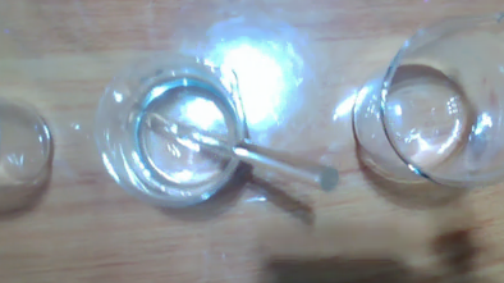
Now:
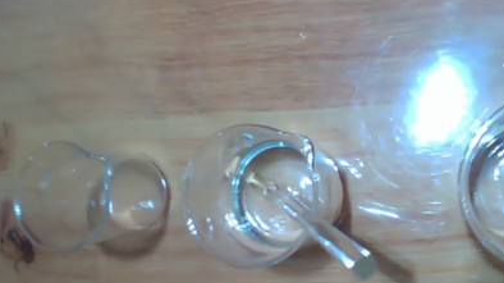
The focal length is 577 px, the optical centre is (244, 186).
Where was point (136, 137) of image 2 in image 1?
[7, 81]
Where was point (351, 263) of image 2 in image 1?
[315, 178]
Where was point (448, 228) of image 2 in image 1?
[341, 163]
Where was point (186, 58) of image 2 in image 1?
out of view
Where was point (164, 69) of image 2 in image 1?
[37, 4]
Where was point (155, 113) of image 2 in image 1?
[29, 53]
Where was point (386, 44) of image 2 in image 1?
out of view
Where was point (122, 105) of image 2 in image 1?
out of view
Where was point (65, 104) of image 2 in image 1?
out of view
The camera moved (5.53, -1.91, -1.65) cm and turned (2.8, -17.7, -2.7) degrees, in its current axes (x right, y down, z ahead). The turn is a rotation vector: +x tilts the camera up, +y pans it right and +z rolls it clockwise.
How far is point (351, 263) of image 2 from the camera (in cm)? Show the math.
Same point in image 1: (315, 178)
Lens distortion: small
Corrected for the turn = (315, 178) rotated by (-2.8, 17.7, 2.7) degrees = (509, 215)
Disparity in x = 509 - 351 = 158 px
Pixels from centre = 509 - 244 = 265 px
Depth = (focal length * move right - pixels from centre * move ahead) / disparity = (577 * 5.53 - 265 * (-1.65)) / 158 = (3190.81 - (-437.25)) / 158 = 3628.06 / 158 = 23.0 cm
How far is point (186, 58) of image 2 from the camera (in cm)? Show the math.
Same point in image 1: out of view, so can't triangulate
Depth ≈ 44.4 cm
